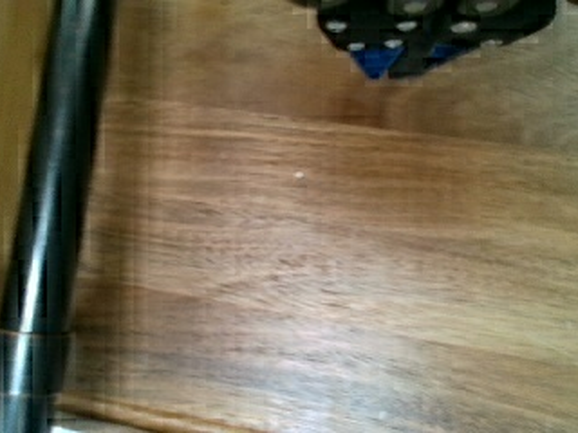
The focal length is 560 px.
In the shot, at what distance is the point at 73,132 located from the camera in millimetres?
186

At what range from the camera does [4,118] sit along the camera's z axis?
0.232 m

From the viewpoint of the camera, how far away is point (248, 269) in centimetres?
24.4

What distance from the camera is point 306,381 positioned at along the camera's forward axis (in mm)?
234

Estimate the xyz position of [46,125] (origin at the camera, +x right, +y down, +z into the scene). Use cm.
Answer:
(-8.1, -3.0, 18.5)

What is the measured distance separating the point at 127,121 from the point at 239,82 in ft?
0.183

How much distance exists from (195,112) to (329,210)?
0.252 feet

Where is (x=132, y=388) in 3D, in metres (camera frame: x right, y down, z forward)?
(-0.068, 0.075, 0.242)

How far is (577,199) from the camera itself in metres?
0.231

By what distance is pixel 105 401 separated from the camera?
242 millimetres

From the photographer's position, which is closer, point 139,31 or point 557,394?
point 557,394

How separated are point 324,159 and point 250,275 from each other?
60 millimetres

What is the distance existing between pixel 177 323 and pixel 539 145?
0.563ft

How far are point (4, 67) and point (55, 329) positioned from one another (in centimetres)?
11.8

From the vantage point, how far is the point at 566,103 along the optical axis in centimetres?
23.6

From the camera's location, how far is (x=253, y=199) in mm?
248

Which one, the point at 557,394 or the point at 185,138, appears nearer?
the point at 557,394

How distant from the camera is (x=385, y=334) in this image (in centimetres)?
23.3

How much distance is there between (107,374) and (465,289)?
0.516 feet

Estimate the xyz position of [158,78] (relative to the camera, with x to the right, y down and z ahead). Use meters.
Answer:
(-0.061, -0.065, 0.260)
